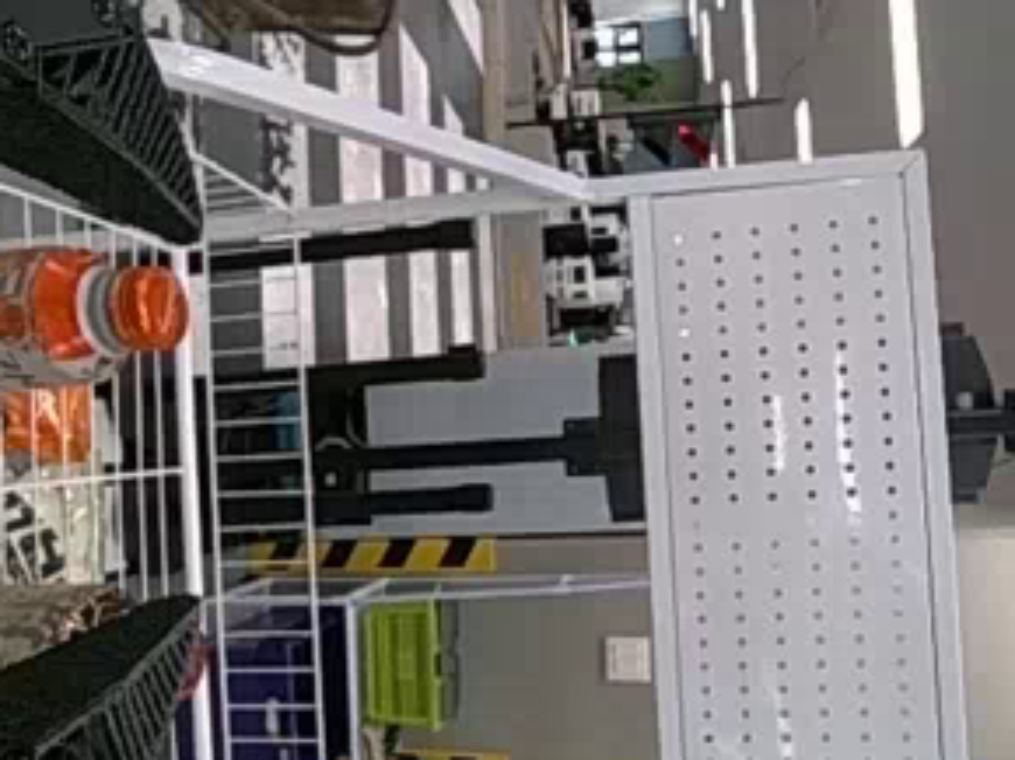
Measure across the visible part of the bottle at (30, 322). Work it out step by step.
Actual span ≈ 6.2 cm
Endpoints: (25, 249), (36, 386)
Span in pixels = sqrt((36 - 25)^2 + (386 - 249)^2) = 137 px
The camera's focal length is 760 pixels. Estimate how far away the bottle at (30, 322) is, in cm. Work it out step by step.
Distance from the camera = focal length * actual span / span in pixels = 760 * 6.2 / 137 = 34.4 cm
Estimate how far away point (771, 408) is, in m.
0.503
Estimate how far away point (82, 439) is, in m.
0.576
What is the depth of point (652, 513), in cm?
51.3
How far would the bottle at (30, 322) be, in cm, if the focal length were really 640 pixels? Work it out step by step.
Distance from the camera = focal length * actual span / span in pixels = 640 * 6.2 / 137 = 29.0 cm
